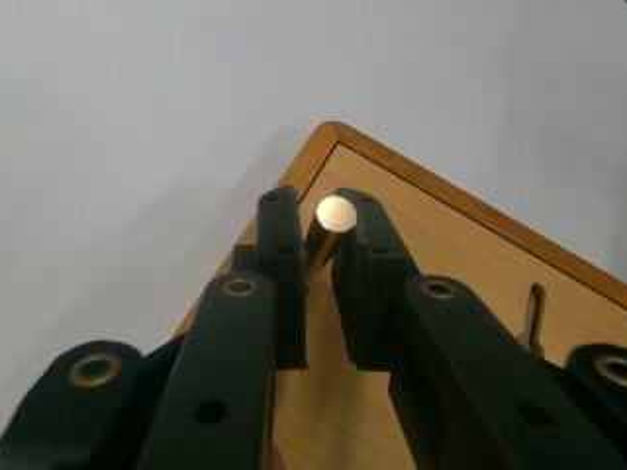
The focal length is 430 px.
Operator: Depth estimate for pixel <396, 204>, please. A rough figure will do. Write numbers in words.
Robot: Fourteen centimetres.
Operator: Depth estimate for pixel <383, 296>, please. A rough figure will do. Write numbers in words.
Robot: Eight centimetres.
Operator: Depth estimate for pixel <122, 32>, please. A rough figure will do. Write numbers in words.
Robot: Sixteen centimetres.
